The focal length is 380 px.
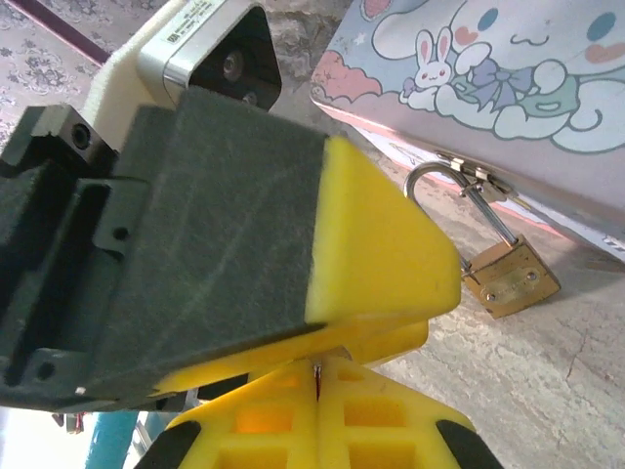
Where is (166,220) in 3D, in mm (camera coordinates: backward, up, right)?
(-63, 2, -24)

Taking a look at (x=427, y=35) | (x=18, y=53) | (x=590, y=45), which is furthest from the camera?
(x=18, y=53)

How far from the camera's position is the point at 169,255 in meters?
0.061

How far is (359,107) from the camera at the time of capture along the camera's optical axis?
15.4 cm

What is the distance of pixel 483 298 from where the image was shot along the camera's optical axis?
0.159 m

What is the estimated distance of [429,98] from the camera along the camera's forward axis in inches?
5.26

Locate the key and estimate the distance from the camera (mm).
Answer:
(317, 369), 85 mm

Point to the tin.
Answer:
(488, 59)

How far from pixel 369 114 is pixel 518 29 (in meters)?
0.055

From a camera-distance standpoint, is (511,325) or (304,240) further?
(511,325)

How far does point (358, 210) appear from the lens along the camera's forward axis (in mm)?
64

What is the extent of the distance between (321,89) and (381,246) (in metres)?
0.126

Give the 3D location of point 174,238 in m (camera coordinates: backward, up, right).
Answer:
(-0.062, -0.001, -0.023)

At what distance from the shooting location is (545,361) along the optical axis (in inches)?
6.01

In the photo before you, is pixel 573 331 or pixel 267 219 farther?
pixel 573 331

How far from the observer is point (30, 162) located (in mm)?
75

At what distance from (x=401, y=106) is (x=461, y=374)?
12.0cm

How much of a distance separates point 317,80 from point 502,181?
9.5 centimetres

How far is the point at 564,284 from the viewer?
0.510ft
